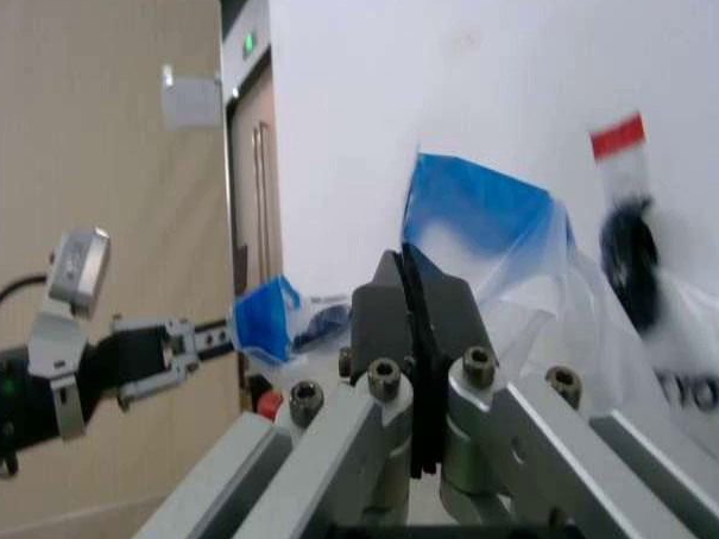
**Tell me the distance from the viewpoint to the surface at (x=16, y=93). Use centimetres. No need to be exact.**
168 centimetres

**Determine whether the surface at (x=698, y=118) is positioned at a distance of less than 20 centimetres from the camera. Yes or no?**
no

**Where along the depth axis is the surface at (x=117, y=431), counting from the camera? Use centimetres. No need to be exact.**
178 centimetres

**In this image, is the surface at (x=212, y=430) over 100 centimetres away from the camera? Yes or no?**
yes

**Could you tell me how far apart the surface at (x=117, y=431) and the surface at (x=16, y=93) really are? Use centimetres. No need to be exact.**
120 centimetres

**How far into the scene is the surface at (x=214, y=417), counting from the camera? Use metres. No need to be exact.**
1.97 metres

